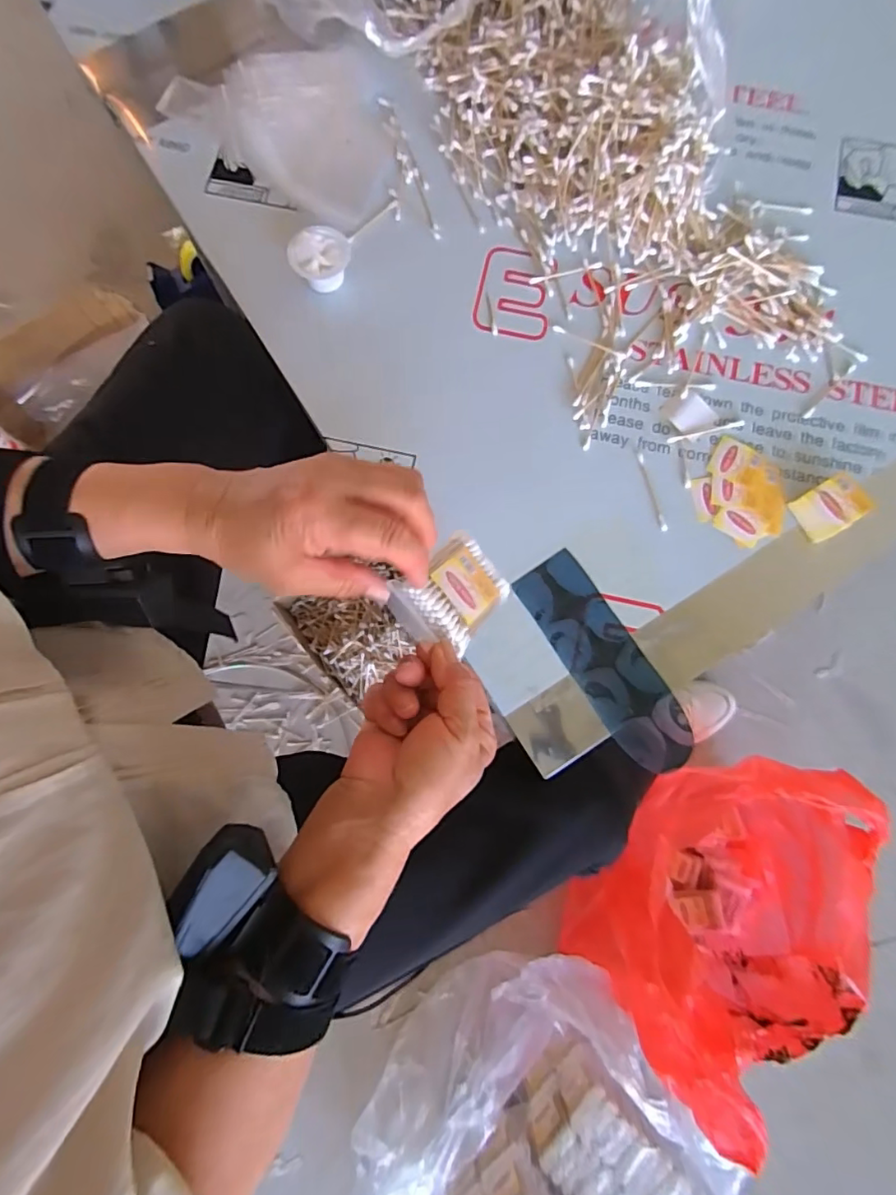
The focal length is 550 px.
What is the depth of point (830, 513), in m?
0.45
